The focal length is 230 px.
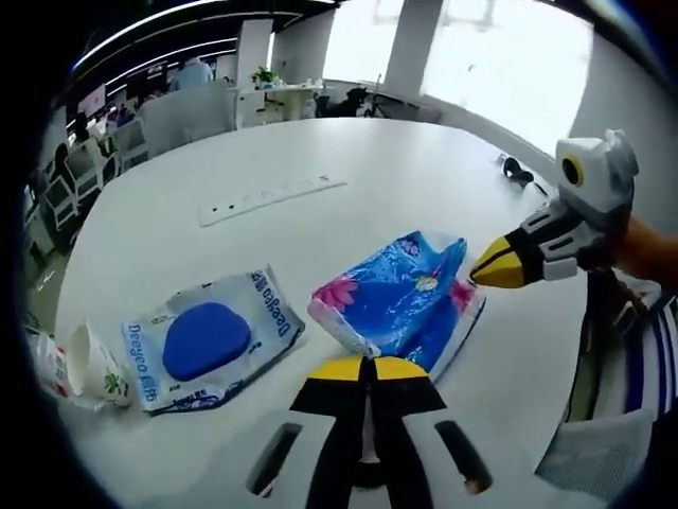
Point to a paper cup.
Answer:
(93, 366)

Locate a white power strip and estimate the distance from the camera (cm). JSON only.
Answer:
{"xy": [270, 197], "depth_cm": 37.1}

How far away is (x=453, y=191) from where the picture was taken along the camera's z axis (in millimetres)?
513

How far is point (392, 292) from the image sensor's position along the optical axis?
6.23 inches

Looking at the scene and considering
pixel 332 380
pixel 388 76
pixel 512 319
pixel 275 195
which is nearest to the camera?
pixel 332 380

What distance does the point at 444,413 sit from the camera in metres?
0.061

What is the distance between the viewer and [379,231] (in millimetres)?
350

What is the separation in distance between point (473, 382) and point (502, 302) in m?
0.144

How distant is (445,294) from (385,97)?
2652 millimetres

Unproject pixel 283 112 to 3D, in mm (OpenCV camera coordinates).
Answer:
(-1456, -2799, 3387)

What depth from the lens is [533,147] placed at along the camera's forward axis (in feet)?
4.565

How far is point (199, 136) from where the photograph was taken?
0.727m

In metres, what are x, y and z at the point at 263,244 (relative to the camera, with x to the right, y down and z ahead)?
(-0.136, -0.023, 0.293)

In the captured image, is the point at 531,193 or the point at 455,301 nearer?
the point at 455,301

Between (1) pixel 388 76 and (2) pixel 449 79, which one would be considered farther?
(1) pixel 388 76

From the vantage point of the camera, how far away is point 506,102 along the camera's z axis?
1.411 m

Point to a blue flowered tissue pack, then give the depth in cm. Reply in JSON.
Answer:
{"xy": [403, 296], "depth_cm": 15.8}

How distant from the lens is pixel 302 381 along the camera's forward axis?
0.606 ft

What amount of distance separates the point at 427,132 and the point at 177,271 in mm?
1176

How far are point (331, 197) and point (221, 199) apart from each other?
21.0cm
